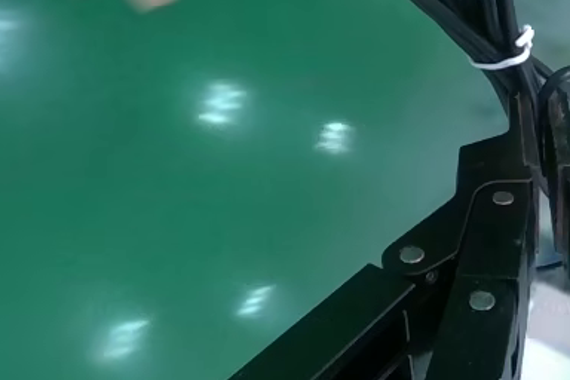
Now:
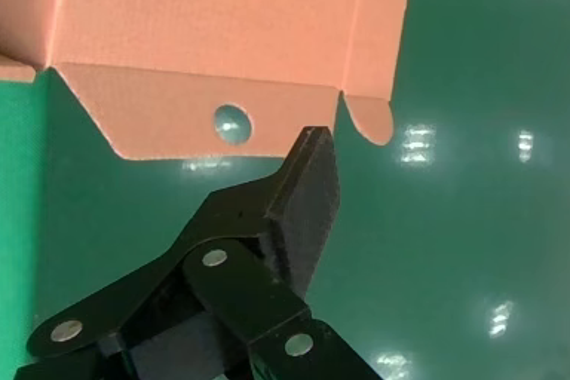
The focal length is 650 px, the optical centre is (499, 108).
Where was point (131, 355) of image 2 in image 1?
on the gripper
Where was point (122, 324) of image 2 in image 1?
on the gripper
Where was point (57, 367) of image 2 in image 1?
on the gripper
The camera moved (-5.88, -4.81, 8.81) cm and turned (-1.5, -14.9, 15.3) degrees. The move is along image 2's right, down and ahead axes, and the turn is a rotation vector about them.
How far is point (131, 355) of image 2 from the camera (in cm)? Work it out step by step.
In image 1: it moves with the camera, so can't triangulate
Depth ≈ 8.9 cm
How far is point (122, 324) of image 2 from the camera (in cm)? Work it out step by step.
In image 1: it moves with the camera, so can't triangulate
Depth ≈ 8.8 cm
